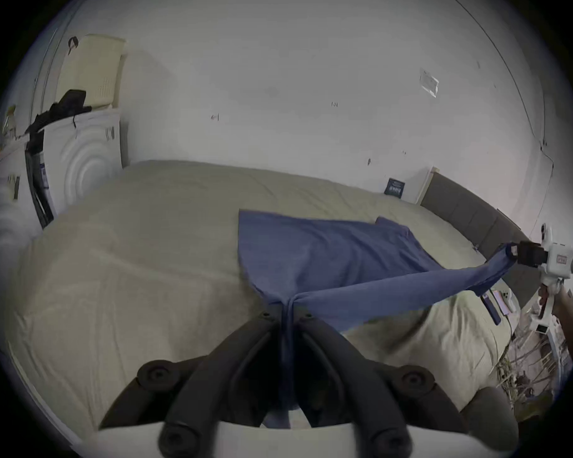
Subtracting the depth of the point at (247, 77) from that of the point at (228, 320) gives -47.6cm.
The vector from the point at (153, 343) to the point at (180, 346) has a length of 4.0cm.
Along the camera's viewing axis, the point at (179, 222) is 35.2cm out.
